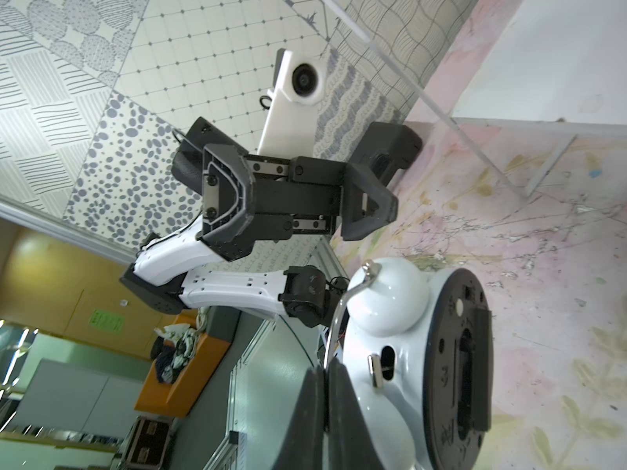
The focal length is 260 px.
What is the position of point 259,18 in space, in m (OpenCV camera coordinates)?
(-0.118, -0.442, 0.572)

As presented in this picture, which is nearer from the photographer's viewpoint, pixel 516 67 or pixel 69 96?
pixel 516 67

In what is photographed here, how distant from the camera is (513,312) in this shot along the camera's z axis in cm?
29.1

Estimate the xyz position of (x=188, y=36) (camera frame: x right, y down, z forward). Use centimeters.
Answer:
(-26.4, -39.2, 55.8)

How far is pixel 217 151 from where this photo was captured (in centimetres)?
17.9

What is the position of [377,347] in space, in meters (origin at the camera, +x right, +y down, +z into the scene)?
(0.027, 0.044, 0.110)

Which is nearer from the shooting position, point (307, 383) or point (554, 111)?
point (307, 383)

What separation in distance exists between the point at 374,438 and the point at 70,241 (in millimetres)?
831

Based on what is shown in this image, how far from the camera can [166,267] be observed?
0.400m

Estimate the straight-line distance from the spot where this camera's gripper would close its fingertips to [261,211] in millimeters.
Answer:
151

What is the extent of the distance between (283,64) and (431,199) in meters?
0.367

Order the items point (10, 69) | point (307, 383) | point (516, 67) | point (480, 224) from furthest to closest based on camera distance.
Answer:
point (10, 69) → point (480, 224) → point (516, 67) → point (307, 383)

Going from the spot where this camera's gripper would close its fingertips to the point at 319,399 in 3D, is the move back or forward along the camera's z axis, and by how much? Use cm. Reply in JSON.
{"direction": "back", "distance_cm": 1.9}

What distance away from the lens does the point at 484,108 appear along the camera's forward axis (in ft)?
0.754

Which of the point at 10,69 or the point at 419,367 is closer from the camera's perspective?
the point at 419,367

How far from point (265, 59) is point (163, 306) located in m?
0.532

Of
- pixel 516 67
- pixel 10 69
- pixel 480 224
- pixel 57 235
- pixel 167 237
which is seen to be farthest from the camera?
pixel 57 235

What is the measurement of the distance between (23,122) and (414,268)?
2.681 ft

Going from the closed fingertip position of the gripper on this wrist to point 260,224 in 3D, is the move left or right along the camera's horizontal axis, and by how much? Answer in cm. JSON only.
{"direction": "left", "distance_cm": 4.7}

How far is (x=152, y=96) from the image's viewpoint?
1.920 ft

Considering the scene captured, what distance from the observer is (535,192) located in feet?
1.054

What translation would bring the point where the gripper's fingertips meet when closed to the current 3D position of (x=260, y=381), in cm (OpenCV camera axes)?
(-15.1, 33.0, 64.9)

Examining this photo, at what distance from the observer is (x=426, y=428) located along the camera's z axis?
88 mm

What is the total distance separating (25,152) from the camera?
1.907 ft

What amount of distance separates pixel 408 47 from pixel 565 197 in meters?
0.549

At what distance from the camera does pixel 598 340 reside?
0.226m

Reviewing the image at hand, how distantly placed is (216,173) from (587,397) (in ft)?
1.138
